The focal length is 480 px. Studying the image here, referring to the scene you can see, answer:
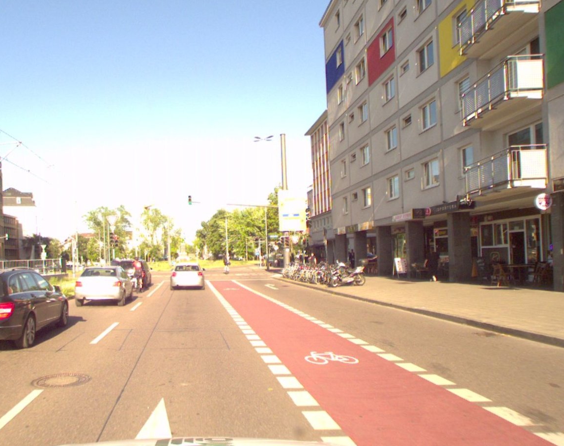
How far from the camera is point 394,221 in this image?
29049mm

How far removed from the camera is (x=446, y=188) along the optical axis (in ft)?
77.1

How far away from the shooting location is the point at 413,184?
26757 millimetres

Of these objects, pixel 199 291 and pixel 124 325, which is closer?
pixel 124 325

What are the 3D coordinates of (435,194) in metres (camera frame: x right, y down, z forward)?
(6.85, -1.23, 24.55)

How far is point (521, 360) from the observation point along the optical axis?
7.76m

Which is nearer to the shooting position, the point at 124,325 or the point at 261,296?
the point at 124,325

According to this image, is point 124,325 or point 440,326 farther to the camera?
point 440,326

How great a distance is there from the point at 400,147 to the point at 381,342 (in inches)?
814

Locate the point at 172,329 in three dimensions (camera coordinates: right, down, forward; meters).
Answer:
(-2.47, 2.34, 10.21)

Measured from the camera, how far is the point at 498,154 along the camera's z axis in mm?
20737

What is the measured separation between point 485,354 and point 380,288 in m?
13.6

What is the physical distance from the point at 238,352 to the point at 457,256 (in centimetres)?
1753

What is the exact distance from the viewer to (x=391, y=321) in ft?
40.0

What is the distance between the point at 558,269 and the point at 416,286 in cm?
564

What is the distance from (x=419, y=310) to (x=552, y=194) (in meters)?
6.49

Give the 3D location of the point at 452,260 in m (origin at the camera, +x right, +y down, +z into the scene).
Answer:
(7.36, 1.76, 23.45)

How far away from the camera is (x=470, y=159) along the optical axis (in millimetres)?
23083

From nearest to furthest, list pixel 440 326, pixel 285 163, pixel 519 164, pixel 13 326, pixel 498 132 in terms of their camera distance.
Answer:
pixel 13 326, pixel 440 326, pixel 519 164, pixel 498 132, pixel 285 163

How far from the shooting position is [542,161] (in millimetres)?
17259

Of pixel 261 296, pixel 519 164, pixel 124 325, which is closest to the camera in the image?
pixel 124 325

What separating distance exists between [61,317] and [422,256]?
2131cm

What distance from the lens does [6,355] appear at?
714 centimetres
